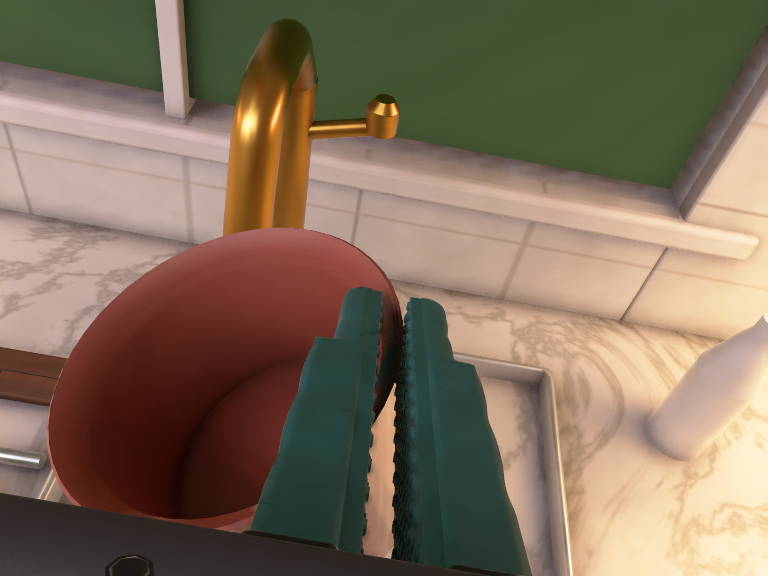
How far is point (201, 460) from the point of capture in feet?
0.881

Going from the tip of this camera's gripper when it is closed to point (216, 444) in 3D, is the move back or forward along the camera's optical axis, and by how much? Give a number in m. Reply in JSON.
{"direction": "forward", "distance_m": 0.064}

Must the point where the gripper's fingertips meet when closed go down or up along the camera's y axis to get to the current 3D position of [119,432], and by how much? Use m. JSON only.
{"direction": "down", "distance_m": 0.038}

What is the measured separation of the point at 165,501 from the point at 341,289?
10.6 centimetres

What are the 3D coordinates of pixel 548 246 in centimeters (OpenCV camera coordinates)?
(21.4, -5.4, 85.1)

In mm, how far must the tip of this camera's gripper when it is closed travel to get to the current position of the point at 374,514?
60

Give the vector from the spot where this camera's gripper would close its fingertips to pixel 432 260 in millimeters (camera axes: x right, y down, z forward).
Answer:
(64, -50, 681)

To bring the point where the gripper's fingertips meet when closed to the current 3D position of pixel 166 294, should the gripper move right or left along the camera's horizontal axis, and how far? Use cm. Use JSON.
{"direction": "left", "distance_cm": 8.2}

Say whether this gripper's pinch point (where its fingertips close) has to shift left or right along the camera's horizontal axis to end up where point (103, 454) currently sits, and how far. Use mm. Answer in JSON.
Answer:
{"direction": "left", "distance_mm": 94}

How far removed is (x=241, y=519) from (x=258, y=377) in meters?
0.127

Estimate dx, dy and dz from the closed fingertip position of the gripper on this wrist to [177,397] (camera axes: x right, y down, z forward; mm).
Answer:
(-85, 32, 57)

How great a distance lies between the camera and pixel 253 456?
0.264 m

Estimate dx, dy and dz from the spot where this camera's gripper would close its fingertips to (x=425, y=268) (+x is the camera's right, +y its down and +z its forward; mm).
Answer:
(55, -40, 692)

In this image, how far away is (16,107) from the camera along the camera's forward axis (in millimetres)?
767

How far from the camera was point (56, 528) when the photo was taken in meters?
0.071

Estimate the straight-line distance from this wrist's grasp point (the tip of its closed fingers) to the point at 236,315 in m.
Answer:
0.084

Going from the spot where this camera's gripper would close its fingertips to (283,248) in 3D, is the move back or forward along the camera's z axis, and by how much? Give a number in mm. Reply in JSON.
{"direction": "forward", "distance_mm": 33}

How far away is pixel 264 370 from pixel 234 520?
12.7cm

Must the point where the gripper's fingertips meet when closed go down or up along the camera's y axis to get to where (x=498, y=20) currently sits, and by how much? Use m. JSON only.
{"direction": "up", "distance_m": 0.293}

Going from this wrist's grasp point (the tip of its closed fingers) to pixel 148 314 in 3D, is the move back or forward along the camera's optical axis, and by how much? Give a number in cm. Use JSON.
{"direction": "forward", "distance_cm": 3.3}
